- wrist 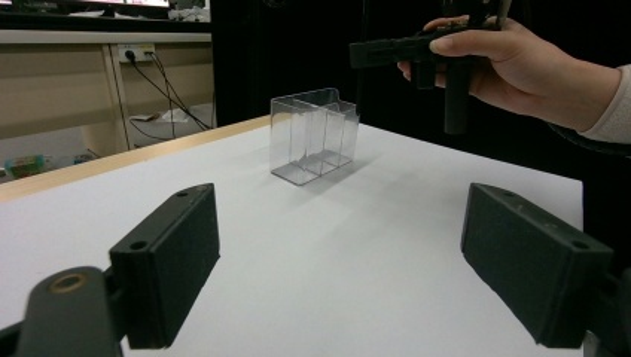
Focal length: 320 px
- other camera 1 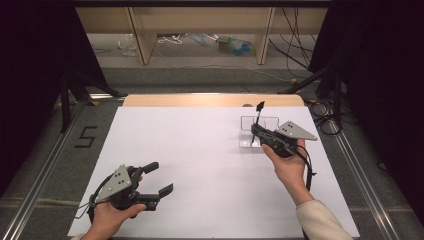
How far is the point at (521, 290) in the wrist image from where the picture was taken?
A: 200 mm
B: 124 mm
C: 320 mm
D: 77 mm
D
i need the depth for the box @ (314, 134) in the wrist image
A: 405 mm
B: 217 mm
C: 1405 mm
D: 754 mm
A
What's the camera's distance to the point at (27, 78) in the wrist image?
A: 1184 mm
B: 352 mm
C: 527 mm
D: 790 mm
A
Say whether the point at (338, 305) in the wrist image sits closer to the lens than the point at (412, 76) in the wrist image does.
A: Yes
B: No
A
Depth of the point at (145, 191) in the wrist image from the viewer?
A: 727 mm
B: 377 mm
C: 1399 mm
B
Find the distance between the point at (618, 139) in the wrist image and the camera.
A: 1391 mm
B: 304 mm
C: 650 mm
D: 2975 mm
B
